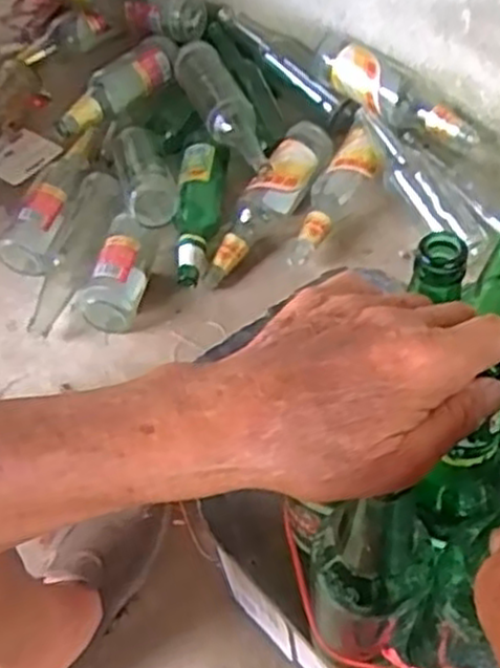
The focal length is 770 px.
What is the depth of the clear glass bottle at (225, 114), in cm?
108.5
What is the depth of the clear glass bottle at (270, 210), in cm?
106.3
